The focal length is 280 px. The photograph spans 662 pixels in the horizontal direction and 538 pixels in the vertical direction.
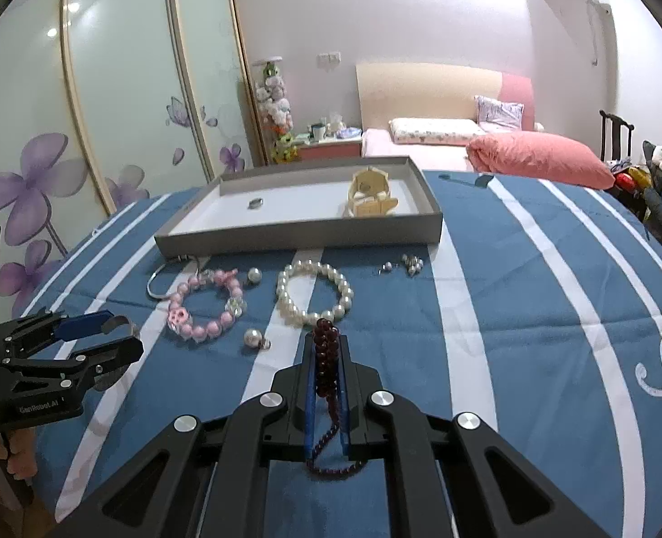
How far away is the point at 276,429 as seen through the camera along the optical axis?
0.224 ft

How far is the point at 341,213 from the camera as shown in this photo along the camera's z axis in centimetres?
33.5

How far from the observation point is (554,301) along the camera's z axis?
18.1 cm

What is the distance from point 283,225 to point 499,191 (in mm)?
322

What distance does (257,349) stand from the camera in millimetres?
191

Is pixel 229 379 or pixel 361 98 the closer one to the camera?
pixel 229 379

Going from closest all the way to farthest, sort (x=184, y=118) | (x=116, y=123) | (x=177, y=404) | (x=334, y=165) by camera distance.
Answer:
(x=177, y=404), (x=334, y=165), (x=116, y=123), (x=184, y=118)

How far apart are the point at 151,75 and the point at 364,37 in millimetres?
1543

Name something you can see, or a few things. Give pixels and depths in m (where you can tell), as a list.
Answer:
- pink pillow (539, 155): 0.860 m
- dark red bead bracelet (325, 356)

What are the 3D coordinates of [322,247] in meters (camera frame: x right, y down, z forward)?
(-0.008, -0.021, 0.281)

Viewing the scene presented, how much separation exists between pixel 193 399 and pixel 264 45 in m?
2.467

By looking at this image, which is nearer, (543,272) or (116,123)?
(543,272)

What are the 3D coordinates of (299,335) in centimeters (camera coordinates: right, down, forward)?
(-2.3, 4.8, 19.8)

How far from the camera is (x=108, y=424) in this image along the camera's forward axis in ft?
0.449

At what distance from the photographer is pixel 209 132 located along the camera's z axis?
1.467 meters

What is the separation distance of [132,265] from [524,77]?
2.693 meters

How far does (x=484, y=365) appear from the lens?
155mm

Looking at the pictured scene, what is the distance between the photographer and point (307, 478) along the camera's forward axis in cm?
11.7
